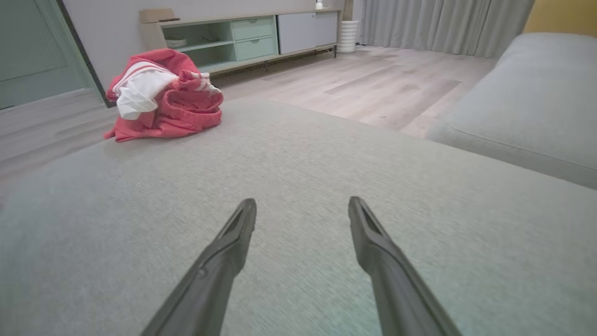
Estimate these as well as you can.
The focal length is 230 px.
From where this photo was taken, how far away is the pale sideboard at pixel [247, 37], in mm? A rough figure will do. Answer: 1897 millimetres or so.
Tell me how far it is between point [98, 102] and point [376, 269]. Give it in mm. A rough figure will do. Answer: Looks like 2603 millimetres.
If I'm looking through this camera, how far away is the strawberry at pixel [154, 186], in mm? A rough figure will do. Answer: I don't see a strawberry.
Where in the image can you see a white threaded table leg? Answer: There isn't a white threaded table leg in this view.
